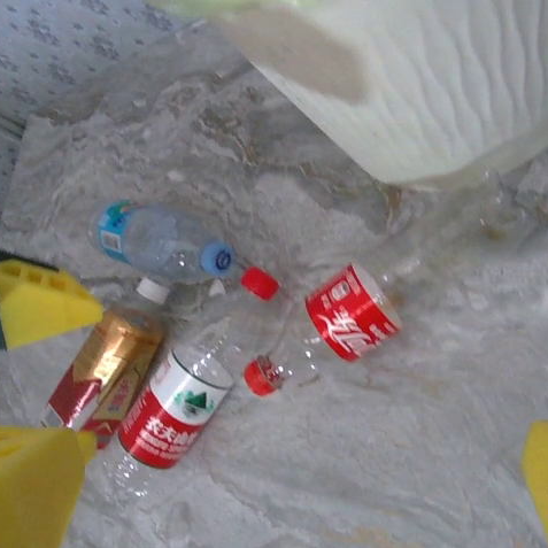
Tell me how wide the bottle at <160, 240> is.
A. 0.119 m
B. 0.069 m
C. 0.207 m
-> B. 0.069 m
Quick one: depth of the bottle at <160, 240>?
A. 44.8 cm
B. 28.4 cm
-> A. 44.8 cm
